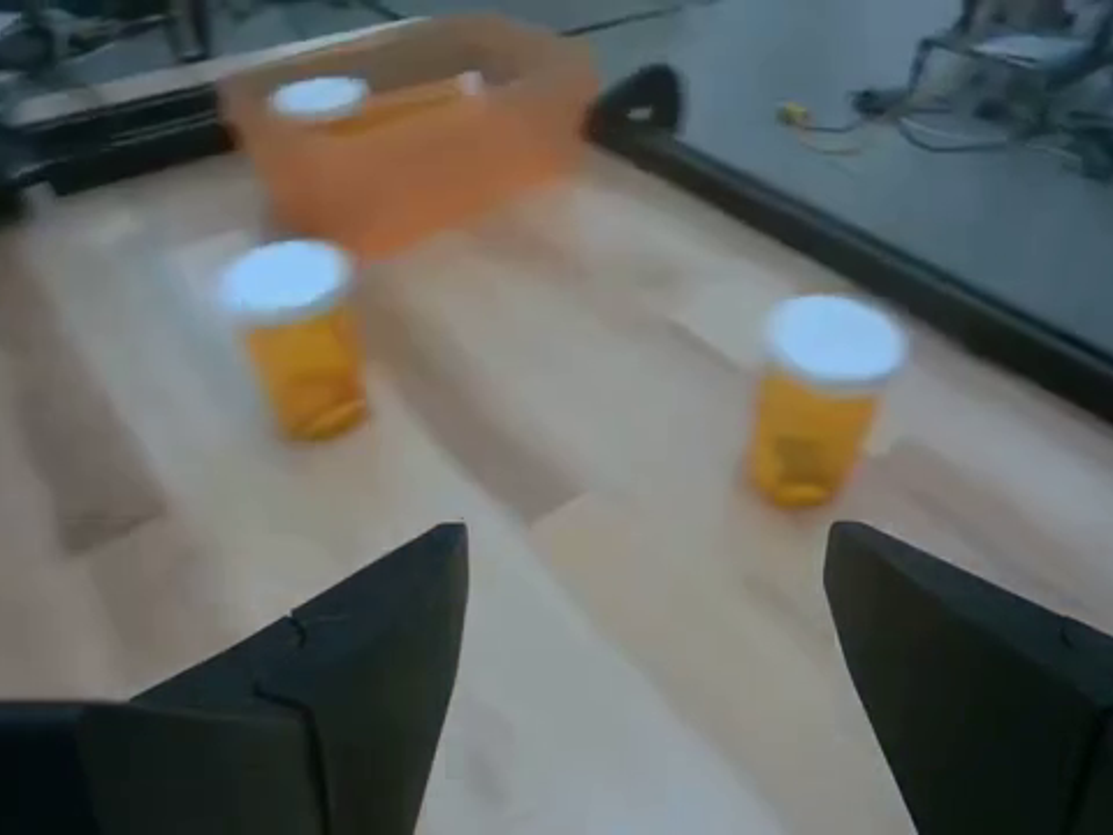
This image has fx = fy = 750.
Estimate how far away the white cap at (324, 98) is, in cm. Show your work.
True size ≈ 4.8 cm
Endpoints: (270, 98), (362, 98)
Size in the image = 362 - 270 = 92 px
Distance from the camera = focal length × true size / size in the image = 750 × 4.8 / 92 = 39.1 cm
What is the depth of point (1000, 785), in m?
0.068
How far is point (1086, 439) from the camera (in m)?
0.306
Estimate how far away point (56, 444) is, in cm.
29.9
